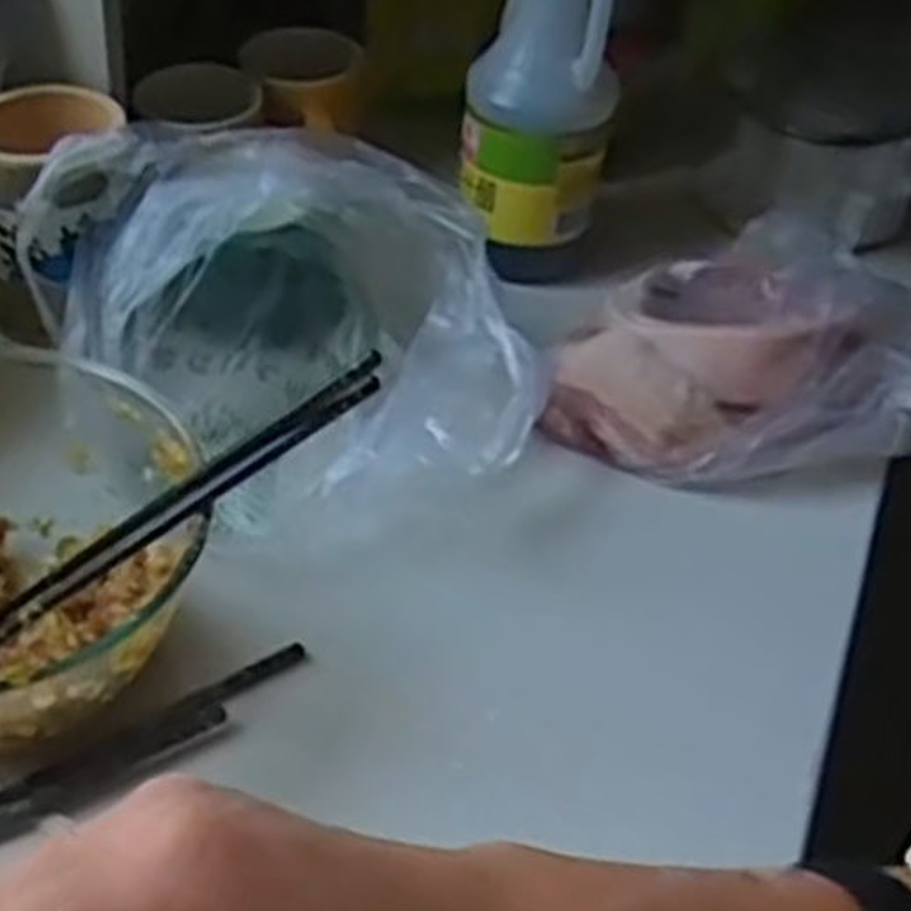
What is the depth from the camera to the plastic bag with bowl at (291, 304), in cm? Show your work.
Opposite edges: (53, 337), (525, 337)
Real span parallel to the image plane ≈ 24.6 cm
Span in the image = 525 − 53 = 472 px
Focal length ≈ 1290 px
Depth = focal length × real span ÷ span in the image = 1290 × 24.6 ÷ 472 = 67.2 cm
